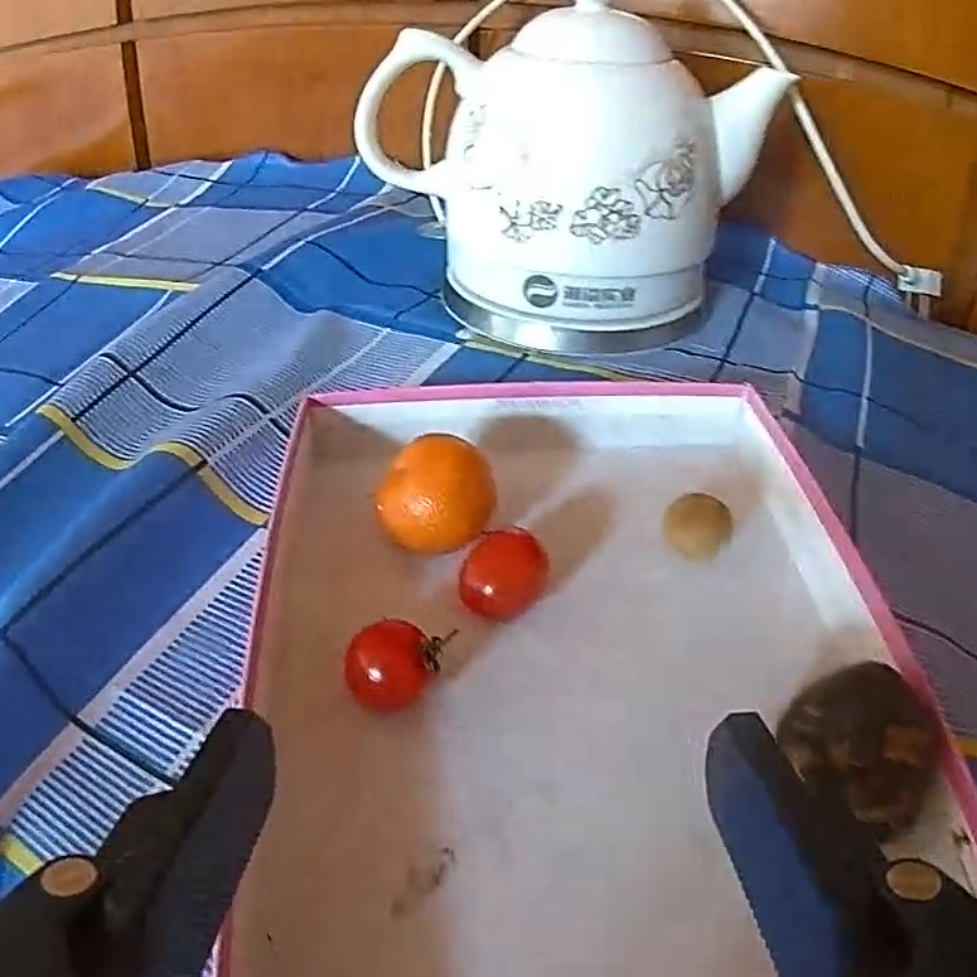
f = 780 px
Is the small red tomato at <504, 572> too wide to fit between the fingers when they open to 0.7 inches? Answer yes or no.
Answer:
yes
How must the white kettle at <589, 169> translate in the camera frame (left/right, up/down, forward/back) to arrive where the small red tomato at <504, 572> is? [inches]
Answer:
1.7 inches left, then 7.1 inches down, then 3.6 inches back
